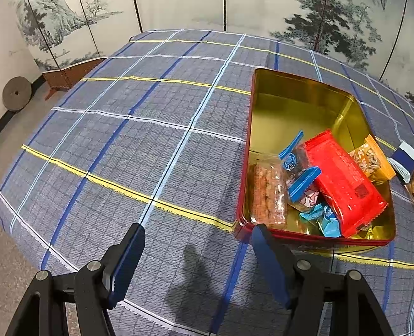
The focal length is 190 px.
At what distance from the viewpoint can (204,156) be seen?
0.228m

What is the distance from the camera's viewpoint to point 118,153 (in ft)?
0.772

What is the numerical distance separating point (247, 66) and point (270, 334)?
1.410 ft

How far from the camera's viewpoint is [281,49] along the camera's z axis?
42.5 centimetres

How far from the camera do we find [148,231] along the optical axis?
0.179m

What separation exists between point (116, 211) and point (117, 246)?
0.122m

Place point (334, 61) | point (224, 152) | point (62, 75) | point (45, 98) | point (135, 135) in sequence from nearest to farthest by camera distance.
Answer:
point (224, 152) → point (135, 135) → point (334, 61) → point (62, 75) → point (45, 98)

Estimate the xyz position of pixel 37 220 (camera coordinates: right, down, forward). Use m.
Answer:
(-0.229, 0.068, 0.180)

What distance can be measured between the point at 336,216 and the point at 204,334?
6.31 inches

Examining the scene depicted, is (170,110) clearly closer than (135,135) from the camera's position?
No

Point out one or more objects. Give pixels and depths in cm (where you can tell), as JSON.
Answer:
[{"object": "open red tin", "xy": [245, 164], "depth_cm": 16.2}, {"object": "plaid-covered table", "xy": [143, 138], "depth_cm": 24.7}, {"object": "red packet", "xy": [343, 182], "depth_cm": 14.9}, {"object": "orange nut packet", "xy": [371, 158]}]

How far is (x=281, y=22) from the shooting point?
28.04 inches

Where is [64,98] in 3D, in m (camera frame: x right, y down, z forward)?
(-0.321, -0.164, 0.332)

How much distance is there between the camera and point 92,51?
1117mm

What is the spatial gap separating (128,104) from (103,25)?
1.210m

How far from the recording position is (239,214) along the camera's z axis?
0.143 meters

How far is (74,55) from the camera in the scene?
3.675 ft

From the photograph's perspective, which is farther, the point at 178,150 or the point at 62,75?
the point at 62,75
